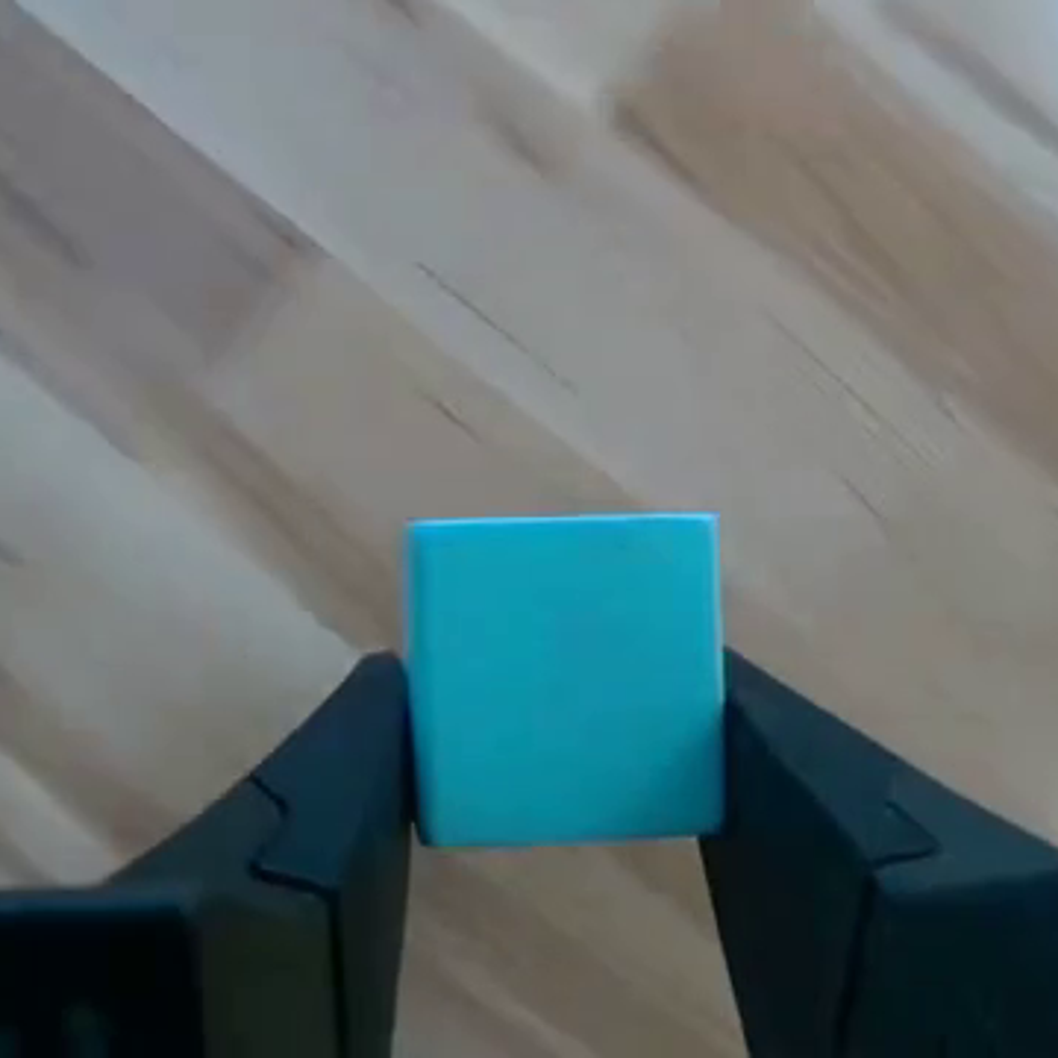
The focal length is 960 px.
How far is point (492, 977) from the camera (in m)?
0.140
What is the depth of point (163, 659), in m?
0.143
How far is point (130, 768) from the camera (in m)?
0.142
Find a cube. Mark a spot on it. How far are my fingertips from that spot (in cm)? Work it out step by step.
Where the fingertips would meet: at (551, 695), depth ≈ 10.9 cm
Cube: at (565, 636), depth ≈ 9.1 cm
Ahead = object depth − fingertip depth = 9.1 − 10.9 = -1.8 cm
Right of the fingertips ≈ 0.0 cm
Down from the fingertips ≈ -0.9 cm
Distance = √(ahead² + right² + down²) = √((-1.8)² + 0.0² + (-0.9)²) = 2.0 cm
